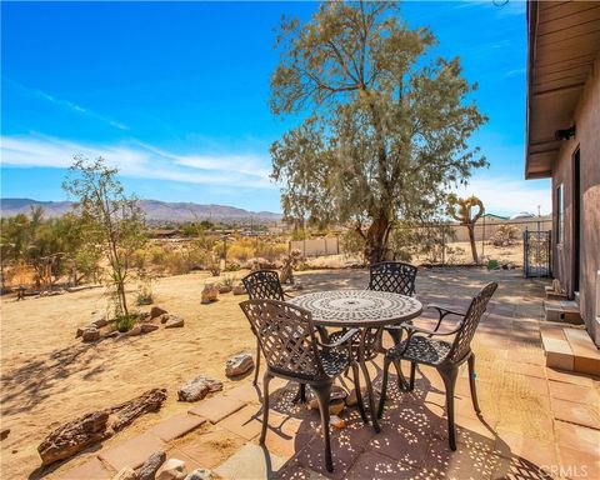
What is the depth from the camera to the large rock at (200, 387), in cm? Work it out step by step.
Opposite edges: (178, 400), (219, 380)
Real span across the line of sight ≈ 39.1 cm
Span in the image = sqrt((219 - 178)^2 + (400 - 380)^2) = 46 px
Focal length ≈ 310 px
Depth = focal length * real span / span in the image = 310 * 39.1 / 46 = 263.5 cm
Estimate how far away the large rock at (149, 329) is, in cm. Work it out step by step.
Opposite edges: (140, 331), (158, 327)
Real span across the line of sight ≈ 28.3 cm
Span in the image = sqrt((158 - 140)^2 + (331 - 327)^2) = 18 px
Depth = focal length * real span / span in the image = 310 * 28.3 / 18 = 487.4 cm
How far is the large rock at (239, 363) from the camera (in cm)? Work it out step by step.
Opposite edges: (225, 365), (254, 365)
Real span across the line of sight ≈ 28.3 cm
Span in the image = 254 - 225 = 29 px
Depth = focal length * real span / span in the image = 310 * 28.3 / 29 = 302.5 cm
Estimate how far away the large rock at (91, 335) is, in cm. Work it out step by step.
Opposite edges: (82, 334), (100, 334)
Real span across the line of sight ≈ 27.3 cm
Span in the image = 100 - 82 = 18 px
Depth = focal length * real span / span in the image = 310 * 27.3 / 18 = 470.2 cm
